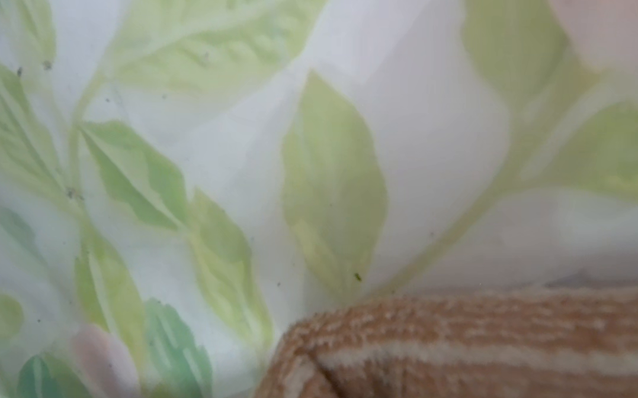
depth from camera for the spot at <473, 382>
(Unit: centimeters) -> about 7.3 centimeters
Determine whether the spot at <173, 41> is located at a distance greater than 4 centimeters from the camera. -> yep
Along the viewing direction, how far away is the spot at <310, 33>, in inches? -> about 3.3 inches
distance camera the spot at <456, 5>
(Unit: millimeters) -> about 72 millimeters
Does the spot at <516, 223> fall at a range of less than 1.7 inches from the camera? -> nope
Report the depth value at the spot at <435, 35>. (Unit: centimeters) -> about 7.5 centimeters
